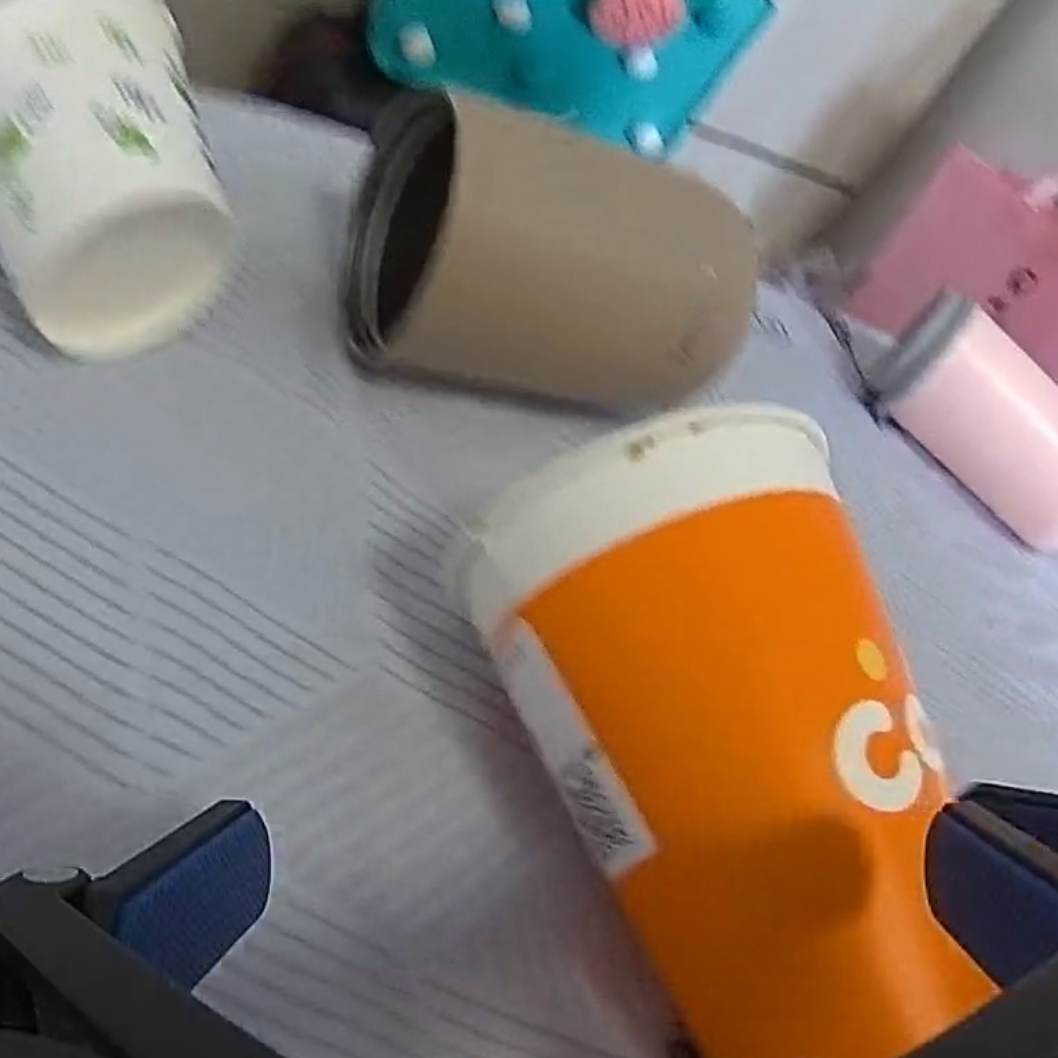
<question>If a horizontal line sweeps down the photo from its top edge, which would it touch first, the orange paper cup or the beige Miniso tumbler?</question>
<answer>the beige Miniso tumbler</answer>
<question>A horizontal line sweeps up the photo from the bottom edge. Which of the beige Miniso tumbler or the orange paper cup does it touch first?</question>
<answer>the orange paper cup</answer>
